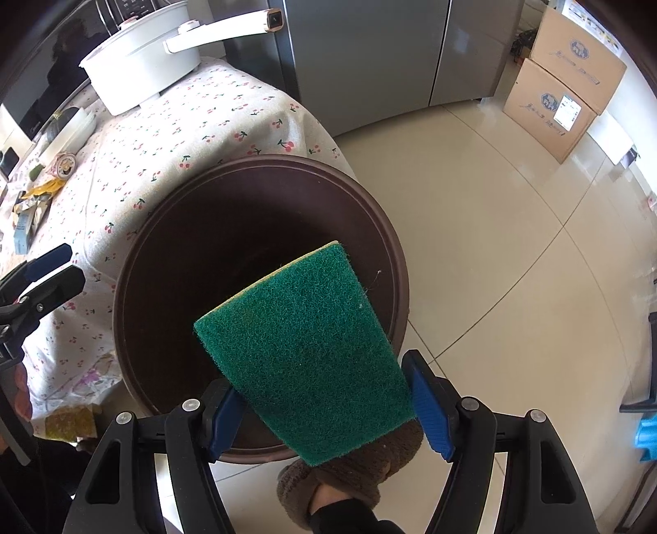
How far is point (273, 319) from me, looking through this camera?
83 mm.

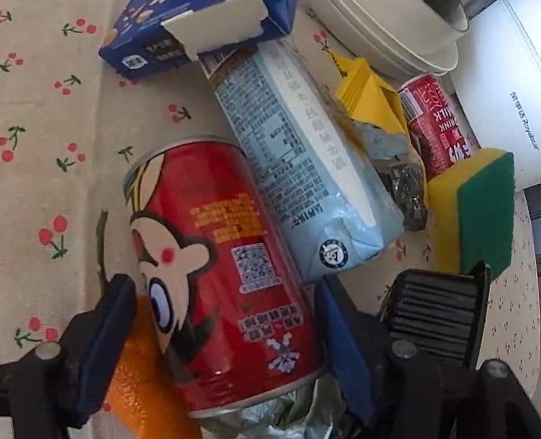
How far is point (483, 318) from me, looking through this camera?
96 mm.

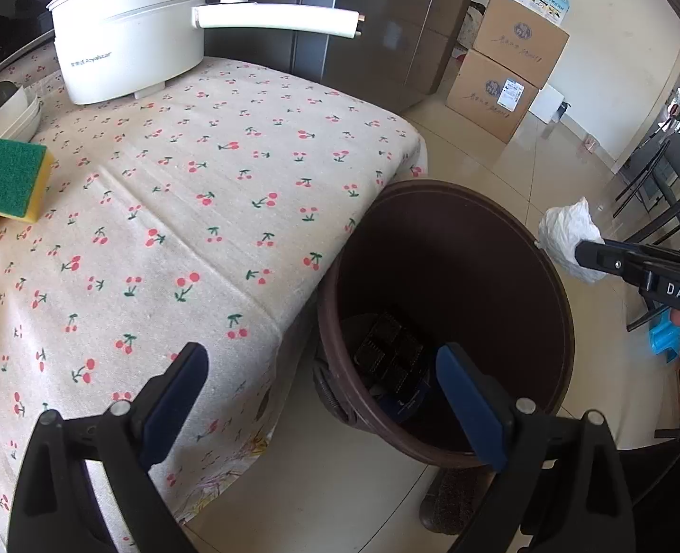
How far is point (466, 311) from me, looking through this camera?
388 mm.

